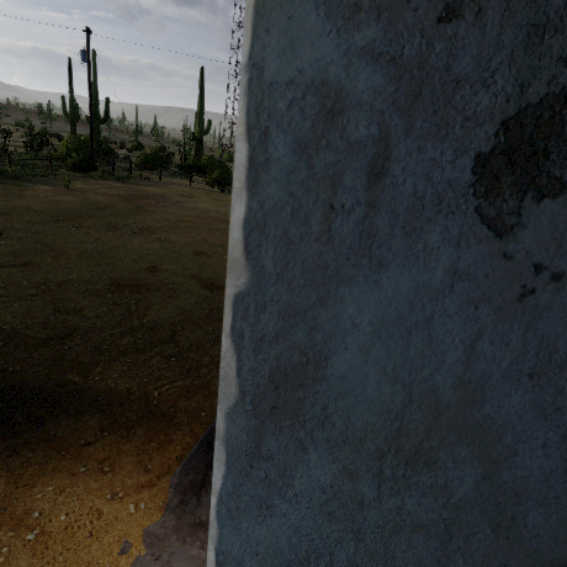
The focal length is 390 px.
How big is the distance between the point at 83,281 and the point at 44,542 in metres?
6.27

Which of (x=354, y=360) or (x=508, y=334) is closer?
(x=508, y=334)

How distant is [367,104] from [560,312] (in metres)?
0.46

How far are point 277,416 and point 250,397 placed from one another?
7cm

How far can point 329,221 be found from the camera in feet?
2.29

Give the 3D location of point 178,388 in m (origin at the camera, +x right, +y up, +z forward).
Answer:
(-1.41, -1.42, 5.44)

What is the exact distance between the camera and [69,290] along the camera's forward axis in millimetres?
8219

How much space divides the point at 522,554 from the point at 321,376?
537 mm

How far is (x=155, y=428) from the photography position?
4668 millimetres

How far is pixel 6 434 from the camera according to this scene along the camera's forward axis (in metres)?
4.38

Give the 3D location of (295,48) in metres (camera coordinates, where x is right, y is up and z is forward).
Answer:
(0.02, 0.38, 0.64)

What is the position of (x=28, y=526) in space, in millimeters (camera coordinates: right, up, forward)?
(-2100, -2018, 3416)

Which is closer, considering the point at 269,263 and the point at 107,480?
the point at 269,263

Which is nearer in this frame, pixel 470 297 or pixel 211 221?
pixel 470 297

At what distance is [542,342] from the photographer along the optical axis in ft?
2.12

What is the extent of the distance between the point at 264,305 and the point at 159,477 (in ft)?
12.9

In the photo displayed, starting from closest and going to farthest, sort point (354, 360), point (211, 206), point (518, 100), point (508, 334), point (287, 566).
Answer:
1. point (518, 100)
2. point (508, 334)
3. point (354, 360)
4. point (287, 566)
5. point (211, 206)

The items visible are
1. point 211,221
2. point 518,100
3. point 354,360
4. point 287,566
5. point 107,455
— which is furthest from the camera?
point 211,221

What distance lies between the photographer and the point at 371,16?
0.59 metres

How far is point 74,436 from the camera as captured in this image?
171 inches

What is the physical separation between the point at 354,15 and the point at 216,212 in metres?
18.2

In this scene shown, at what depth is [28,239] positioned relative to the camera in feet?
36.4

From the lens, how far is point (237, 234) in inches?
30.0
